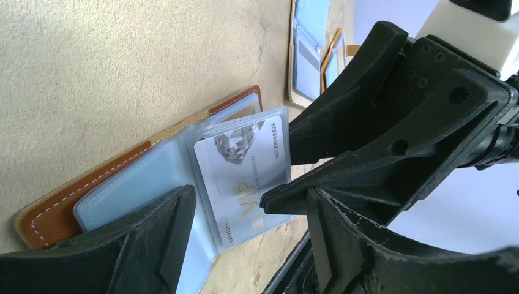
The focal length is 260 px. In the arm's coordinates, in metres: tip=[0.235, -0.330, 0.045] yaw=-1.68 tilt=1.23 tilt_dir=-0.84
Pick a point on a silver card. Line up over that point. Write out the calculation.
Silver card: pixel (245, 177)
Where the gripper would land: (222, 189)
Error right in the image ≈ 0.011 m
Error up in the image ≈ 0.005 m
Image right, in the arm's axes = (cos(yaw), sin(yaw)) = (cos(-1.68), sin(-1.68)) = (-0.109, -0.994)
Image up, in the arm's axes = (-sin(yaw), cos(yaw)) = (0.994, -0.109)
Move = error right · image right + error up · image up = 0.011 · (-0.109, -0.994) + 0.005 · (0.994, -0.109) = (0.004, -0.011) m
New position = tip + move = (0.235, -0.330) + (0.004, -0.011) = (0.239, -0.341) m
Distance to move = √(0.004² + (-0.011)²) = 0.012 m
Lined up to begin with (within 0.02 m)? 0.012 < 0.02, so yes
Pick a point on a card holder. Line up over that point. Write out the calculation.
Card holder: pixel (55, 211)
Where the gripper would land: (222, 189)
Error right in the image ≈ -0.079 m
Error up in the image ≈ 0.004 m
Image right, in the arm's axes = (cos(yaw), sin(yaw)) = (cos(-1.68), sin(-1.68)) = (-0.109, -0.994)
Image up, in the arm's axes = (-sin(yaw), cos(yaw)) = (0.994, -0.109)
Move = error right · image right + error up · image up = -0.079 · (-0.109, -0.994) + 0.004 · (0.994, -0.109) = (0.013, 0.078) m
New position = tip + move = (0.235, -0.330) + (0.013, 0.078) = (0.248, -0.252) m
Distance to move = √(0.013² + 0.078²) = 0.079 m
Lined up to begin with (within 0.02 m)? 0.079 ≥ 0.02, so no
